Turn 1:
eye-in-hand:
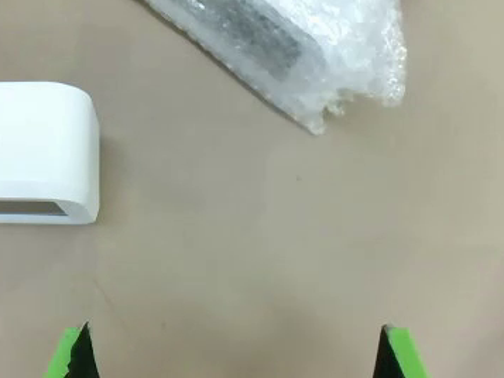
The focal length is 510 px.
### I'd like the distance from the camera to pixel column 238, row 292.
25.4 centimeters

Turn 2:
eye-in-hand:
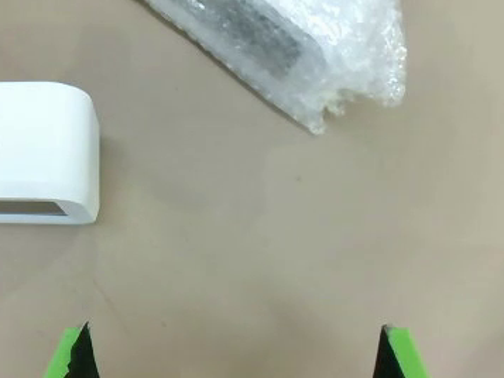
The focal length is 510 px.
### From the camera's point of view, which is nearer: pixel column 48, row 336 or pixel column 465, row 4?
pixel column 48, row 336

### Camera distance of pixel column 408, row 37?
30.0 centimeters

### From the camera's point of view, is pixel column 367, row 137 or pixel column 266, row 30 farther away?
pixel column 367, row 137

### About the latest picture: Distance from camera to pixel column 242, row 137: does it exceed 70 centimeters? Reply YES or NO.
NO

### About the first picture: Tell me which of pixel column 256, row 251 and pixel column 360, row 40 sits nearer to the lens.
pixel column 360, row 40

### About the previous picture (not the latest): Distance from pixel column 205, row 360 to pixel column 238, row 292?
3.8 centimeters

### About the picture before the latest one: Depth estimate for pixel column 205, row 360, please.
24.6 centimeters

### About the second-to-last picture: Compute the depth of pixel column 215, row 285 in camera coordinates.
25.3 centimeters

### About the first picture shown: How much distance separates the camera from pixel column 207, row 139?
26.5 centimeters

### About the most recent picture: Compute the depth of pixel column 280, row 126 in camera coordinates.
27.4 centimeters

